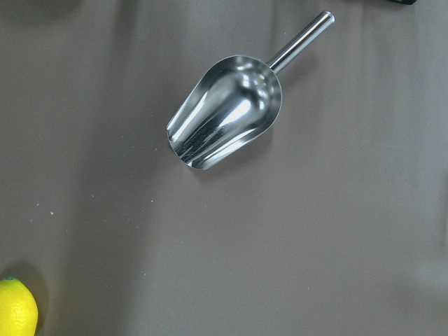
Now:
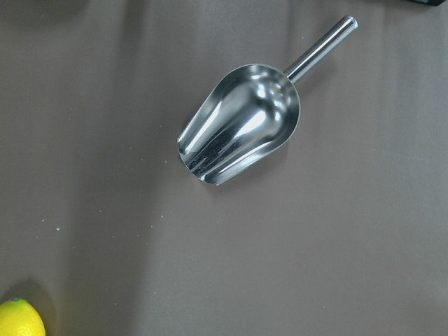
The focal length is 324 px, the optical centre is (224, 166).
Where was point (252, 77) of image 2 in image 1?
[237, 68]
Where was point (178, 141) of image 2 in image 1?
[168, 128]
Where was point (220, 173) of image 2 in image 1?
[207, 159]
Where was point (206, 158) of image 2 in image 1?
[193, 145]
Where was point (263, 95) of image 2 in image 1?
[248, 85]
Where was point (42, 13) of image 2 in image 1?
[40, 10]
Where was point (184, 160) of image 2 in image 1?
[173, 147]
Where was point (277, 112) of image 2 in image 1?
[261, 101]
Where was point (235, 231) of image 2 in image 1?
[222, 215]
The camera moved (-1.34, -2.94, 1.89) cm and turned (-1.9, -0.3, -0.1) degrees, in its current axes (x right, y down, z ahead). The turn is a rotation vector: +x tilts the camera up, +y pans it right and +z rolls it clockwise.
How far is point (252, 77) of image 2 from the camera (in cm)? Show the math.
Same point in image 1: (237, 68)
Lens distortion: small
Corrected for the turn = (237, 68) rotated by (1.9, 0.3, 0.1) degrees = (239, 56)
Disparity in y = 56 − 77 = -21 px
Pixels from centre = 56 − 166 = -110 px
Depth = (focal length × move down − pixels from centre × move ahead) ÷ disparity = (324 × (-2.94) − (-110) × 1.89) ÷ (-21) = (-952.56 − (-207.9)) ÷ (-21) = -744.66 ÷ (-21) = 35.5 cm
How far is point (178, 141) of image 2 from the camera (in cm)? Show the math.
Same point in image 1: (168, 128)
Lens distortion: small
Corrected for the turn = (168, 128) rotated by (1.9, 0.3, 0.1) degrees = (170, 117)
Disparity in y = 117 − 141 = -24 px
Pixels from centre = 117 − 166 = -49 px
Depth = (focal length × move down − pixels from centre × move ahead) ÷ disparity = (324 × (-2.94) − (-49) × 1.89) ÷ (-24) = (-952.56 − (-92.61)) ÷ (-24) = -859.95 ÷ (-24) = 35.8 cm
